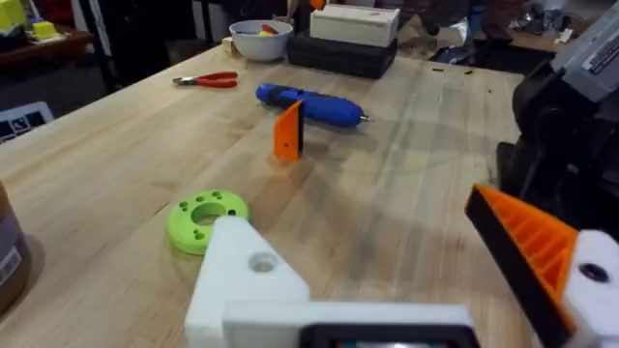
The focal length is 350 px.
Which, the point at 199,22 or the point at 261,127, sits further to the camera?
the point at 199,22

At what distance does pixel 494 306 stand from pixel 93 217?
439mm

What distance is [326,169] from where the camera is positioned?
50.0cm

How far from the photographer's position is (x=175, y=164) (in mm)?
501

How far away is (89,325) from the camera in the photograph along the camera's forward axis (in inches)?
11.95

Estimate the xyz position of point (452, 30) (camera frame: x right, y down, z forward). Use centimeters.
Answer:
(61.1, -61.9, 148.0)

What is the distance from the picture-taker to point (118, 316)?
311 millimetres

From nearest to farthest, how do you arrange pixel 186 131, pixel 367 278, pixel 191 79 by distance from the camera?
pixel 367 278, pixel 186 131, pixel 191 79

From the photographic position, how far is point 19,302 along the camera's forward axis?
320 mm

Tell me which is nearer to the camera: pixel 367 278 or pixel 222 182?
pixel 367 278

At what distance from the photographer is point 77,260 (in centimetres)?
36.0

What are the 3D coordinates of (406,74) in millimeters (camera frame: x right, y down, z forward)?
(231, -238, 816)

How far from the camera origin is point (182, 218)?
1.254ft

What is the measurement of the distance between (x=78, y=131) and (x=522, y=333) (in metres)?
0.654

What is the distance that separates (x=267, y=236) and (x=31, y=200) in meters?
0.300

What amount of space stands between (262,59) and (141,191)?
1.669ft

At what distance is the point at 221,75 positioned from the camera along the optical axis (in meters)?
0.763

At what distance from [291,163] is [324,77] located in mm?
352

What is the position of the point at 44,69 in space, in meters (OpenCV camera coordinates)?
(-2.519, -1.044, 3.386)

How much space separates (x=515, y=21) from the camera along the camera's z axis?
170.3 centimetres

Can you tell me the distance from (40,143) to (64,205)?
7.17 inches

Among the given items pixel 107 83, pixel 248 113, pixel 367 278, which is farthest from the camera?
pixel 107 83

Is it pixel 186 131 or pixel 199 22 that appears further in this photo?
pixel 199 22
